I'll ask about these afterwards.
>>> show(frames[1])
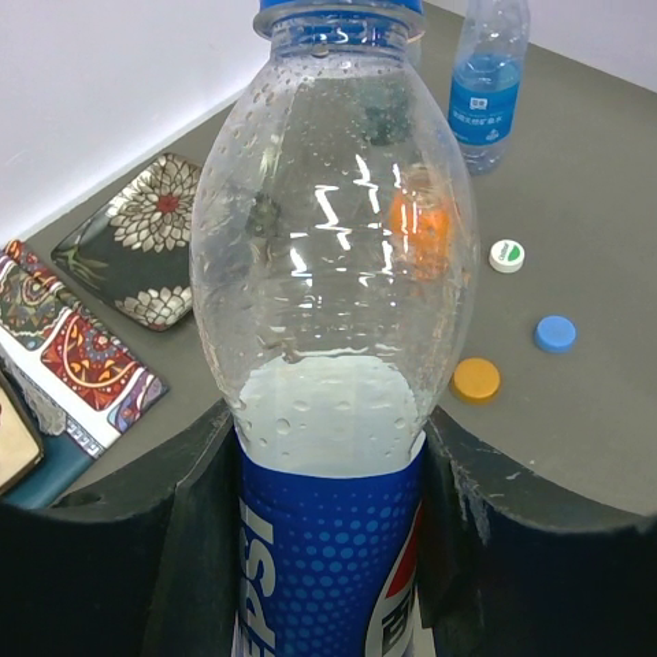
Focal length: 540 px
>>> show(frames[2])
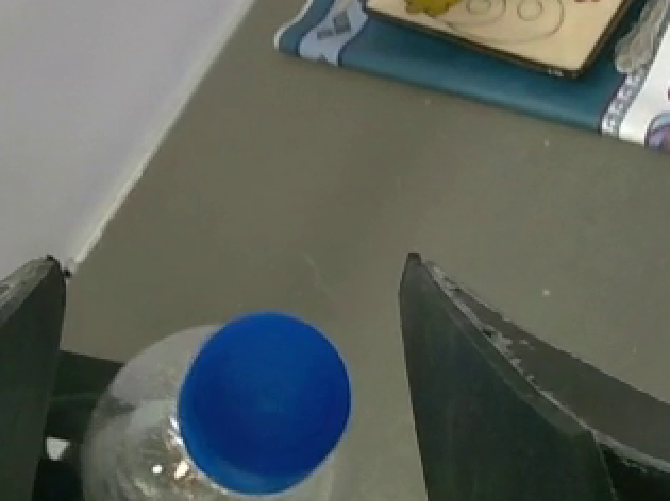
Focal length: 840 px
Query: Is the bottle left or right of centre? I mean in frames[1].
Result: right
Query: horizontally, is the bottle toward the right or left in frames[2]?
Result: left
